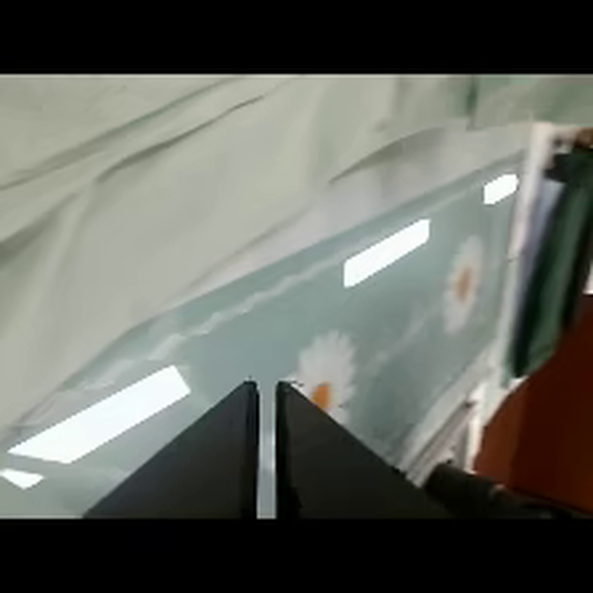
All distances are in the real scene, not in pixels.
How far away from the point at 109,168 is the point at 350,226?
0.734ft

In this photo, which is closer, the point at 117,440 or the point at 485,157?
the point at 117,440

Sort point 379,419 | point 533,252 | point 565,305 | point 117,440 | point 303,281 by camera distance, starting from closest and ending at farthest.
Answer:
point 117,440
point 303,281
point 379,419
point 533,252
point 565,305

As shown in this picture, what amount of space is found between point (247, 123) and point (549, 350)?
93.4 cm

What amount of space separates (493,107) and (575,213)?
50.3cm

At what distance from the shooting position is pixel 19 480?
26.5cm

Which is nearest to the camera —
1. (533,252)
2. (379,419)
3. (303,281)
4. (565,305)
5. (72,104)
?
(72,104)

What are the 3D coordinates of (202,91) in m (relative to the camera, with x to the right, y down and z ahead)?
(-0.035, -0.101, 0.298)

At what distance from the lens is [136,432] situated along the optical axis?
0.318 metres

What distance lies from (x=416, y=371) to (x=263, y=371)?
0.935 ft

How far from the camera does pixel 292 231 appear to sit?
0.393m

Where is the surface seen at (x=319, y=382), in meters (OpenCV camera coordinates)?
(0.031, 0.056, 0.468)

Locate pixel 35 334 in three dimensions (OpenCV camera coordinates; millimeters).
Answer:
(-97, 11, 256)

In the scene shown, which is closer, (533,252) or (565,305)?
(533,252)

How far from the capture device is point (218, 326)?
354 millimetres

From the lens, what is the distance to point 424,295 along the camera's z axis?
2.000 ft

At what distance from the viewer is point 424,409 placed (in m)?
0.694

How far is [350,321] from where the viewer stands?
489 mm

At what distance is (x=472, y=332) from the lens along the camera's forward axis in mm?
781

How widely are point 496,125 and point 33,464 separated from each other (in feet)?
1.727

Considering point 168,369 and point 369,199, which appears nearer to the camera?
point 168,369

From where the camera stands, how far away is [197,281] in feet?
1.082

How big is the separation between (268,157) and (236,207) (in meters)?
0.036
